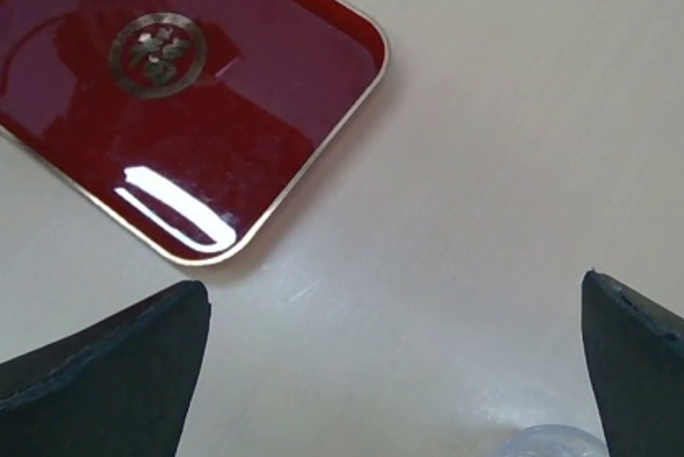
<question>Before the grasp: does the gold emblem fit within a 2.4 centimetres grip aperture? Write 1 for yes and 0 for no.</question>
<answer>0</answer>
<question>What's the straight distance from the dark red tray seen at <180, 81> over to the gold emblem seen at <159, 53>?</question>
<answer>Roughly 2.3 centimetres</answer>
